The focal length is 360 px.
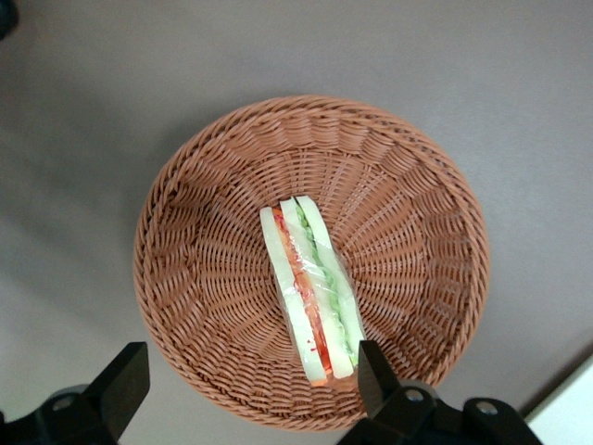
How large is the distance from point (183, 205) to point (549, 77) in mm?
322

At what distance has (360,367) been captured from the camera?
14.7cm

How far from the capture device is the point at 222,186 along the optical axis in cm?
32.2

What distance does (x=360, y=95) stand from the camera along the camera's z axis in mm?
306

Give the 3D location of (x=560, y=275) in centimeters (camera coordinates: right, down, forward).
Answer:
(24.8, 4.6, 33.9)

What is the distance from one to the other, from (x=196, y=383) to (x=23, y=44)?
33.0 centimetres

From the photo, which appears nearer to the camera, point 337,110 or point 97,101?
point 337,110

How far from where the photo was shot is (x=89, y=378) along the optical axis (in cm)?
39.6

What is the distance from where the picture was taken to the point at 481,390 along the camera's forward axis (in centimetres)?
37.7

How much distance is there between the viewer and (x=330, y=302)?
24.8 cm

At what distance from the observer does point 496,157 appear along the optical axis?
12.35 inches

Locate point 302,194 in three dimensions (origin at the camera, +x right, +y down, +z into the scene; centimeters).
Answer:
(0.3, -2.9, 31.8)

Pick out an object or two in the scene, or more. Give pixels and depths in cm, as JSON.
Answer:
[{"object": "sandwich", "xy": [309, 289], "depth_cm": 25.5}]

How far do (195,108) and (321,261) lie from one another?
175mm

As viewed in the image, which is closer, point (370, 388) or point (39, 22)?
point (370, 388)

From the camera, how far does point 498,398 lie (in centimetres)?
37.8

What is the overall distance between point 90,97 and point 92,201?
9.5 centimetres

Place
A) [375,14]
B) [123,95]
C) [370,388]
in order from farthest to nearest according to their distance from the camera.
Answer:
[123,95] → [375,14] → [370,388]
